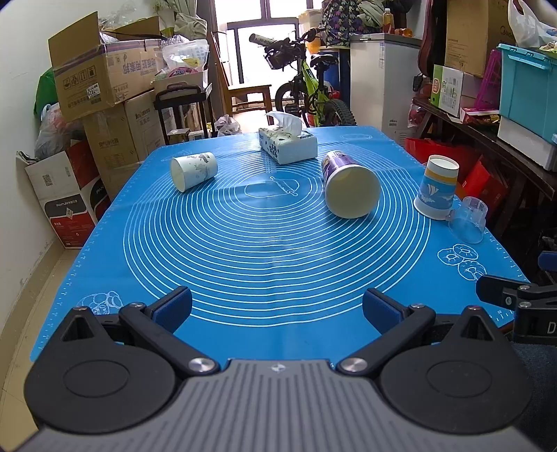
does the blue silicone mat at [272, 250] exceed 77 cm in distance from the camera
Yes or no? No
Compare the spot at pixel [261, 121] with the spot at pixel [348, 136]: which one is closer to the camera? The spot at pixel [348, 136]
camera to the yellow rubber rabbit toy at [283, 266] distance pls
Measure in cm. Can't see any yellow rubber rabbit toy
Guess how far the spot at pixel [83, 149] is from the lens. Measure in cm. 81.9 cm
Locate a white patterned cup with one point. [193, 170]
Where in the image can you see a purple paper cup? [350, 188]
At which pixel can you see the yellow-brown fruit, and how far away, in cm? Can't see any yellow-brown fruit
